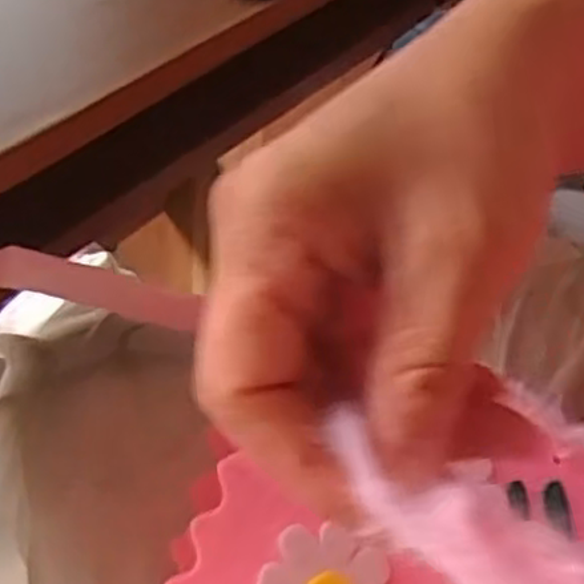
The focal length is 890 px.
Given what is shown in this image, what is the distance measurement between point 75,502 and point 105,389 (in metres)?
0.039

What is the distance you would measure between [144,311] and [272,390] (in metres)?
0.124

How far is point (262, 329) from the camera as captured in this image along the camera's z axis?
180 mm

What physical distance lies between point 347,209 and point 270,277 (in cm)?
2.1

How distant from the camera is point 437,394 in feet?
0.597

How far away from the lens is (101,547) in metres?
0.276

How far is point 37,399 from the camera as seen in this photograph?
11.91 inches

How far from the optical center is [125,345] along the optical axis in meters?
0.322

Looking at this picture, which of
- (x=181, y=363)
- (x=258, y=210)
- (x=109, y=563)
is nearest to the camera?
(x=258, y=210)

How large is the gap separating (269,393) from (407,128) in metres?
0.061

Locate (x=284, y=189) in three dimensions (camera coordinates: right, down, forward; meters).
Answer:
(-0.002, -0.021, 0.178)

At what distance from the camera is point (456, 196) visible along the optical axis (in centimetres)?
17.8

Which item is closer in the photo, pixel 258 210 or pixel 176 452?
pixel 258 210

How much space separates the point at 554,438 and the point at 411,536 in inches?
5.51

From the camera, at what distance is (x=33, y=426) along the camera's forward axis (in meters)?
0.294

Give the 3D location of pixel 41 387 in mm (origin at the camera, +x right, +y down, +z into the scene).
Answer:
(-86, 33, 307)

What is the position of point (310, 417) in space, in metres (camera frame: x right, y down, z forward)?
(0.004, 0.025, 0.183)

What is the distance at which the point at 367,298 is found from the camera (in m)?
0.184

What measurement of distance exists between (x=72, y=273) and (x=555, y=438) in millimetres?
165

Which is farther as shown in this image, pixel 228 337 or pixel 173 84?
pixel 173 84

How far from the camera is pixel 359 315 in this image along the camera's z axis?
0.605 ft

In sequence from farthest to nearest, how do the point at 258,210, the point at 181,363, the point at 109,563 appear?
1. the point at 181,363
2. the point at 109,563
3. the point at 258,210

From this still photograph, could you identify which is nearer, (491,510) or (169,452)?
(491,510)
